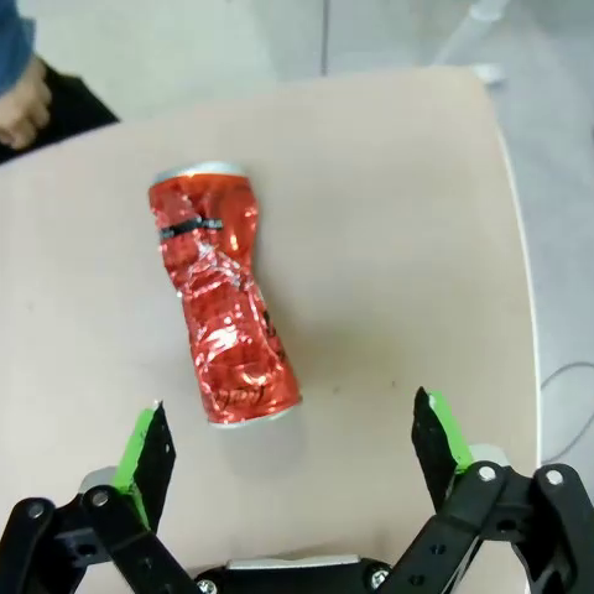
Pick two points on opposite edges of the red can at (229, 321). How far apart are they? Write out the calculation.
True size ~ 12.3 cm
Opposite edges: (194, 165), (252, 419)
Size in the image = sqrt((252 - 194)**2 + (419 - 165)**2) = 261 px
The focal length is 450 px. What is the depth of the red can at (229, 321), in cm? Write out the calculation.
Depth = focal length * true size / size in the image = 450 * 12.3 / 261 = 21.2 cm
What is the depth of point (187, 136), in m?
0.24
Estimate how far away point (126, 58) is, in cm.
106.3
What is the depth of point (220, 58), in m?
1.06
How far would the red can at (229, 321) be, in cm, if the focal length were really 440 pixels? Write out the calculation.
Depth = focal length * true size / size in the image = 440 * 12.3 / 261 = 20.7 cm
